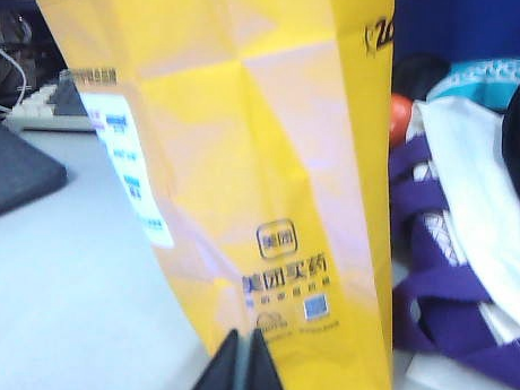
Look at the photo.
To grab the purple-white cloth bag at pixel [490, 242], do I steer left or right?
Answer: right
Tell me whether the jaws would still fall short of the purple-white cloth bag at pixel [490, 242] once pushed 44 cm along their axis. Return a boolean.
Answer: false
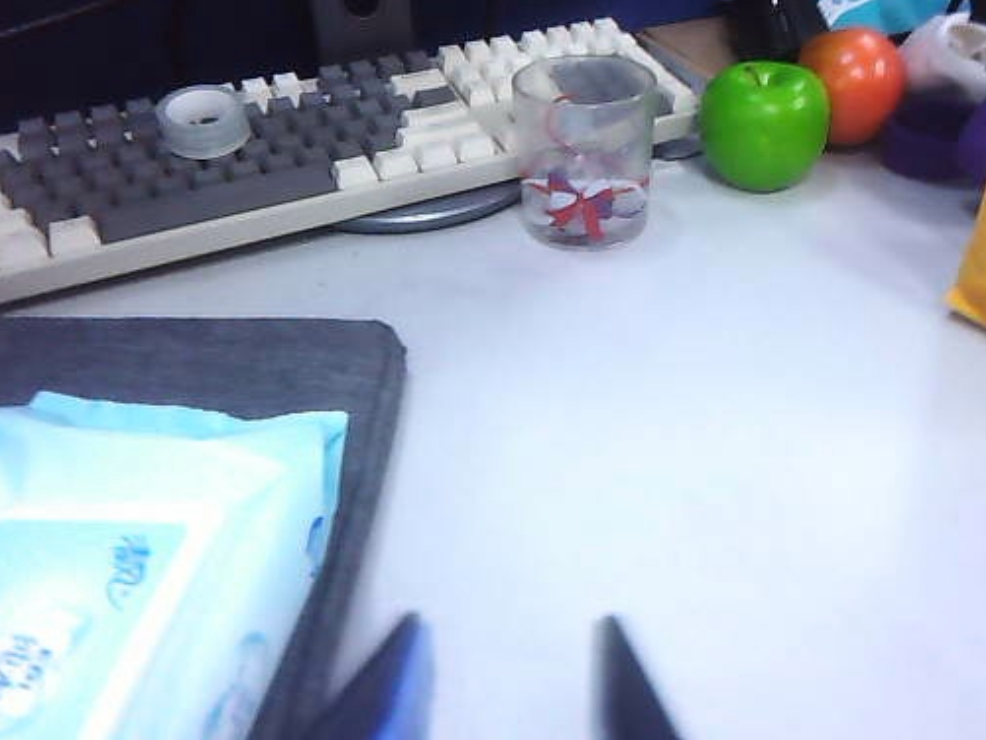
To grab the wipes pack at pixel [111, 565], do I steer left or right?
Answer: left
Tell me whether the jaws would still fall short of the wipes pack at pixel [111, 565] once pushed 20 cm along their axis. Return a boolean.
Answer: false
